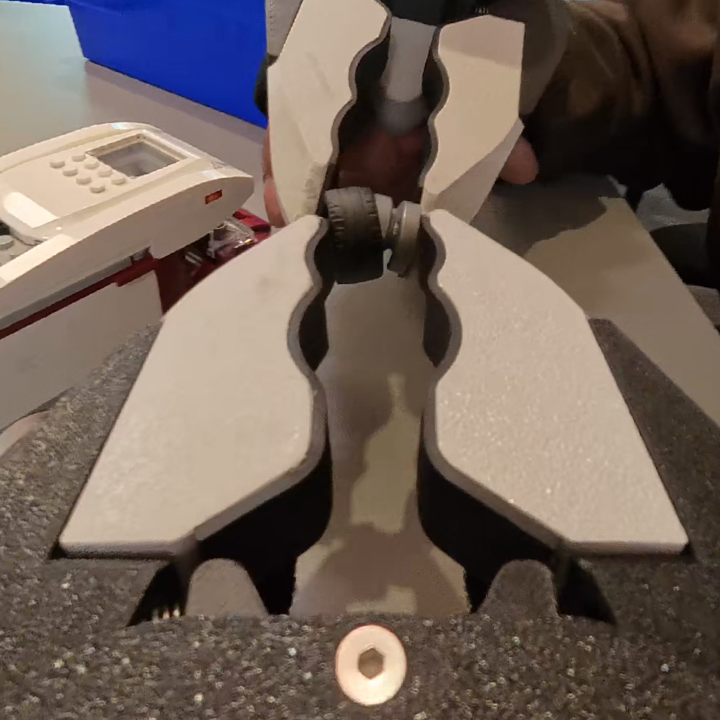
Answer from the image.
Q1. Which is further off, the spot at x=130, y=256 or the spot at x=589, y=184?
A1. the spot at x=589, y=184

Q2. depth from camera for the spot at x=218, y=553
Measure in centimeters.
A2. about 6.9 centimetres

Q3. Ranking the spot at x=424, y=381 and the spot at x=535, y=488 by distance from the camera, which comes out farther?
A3. the spot at x=424, y=381

Q4. What's the distance from my viewpoint to the spot at x=329, y=201? Measure in centimeters.
A4. about 13.2 centimetres

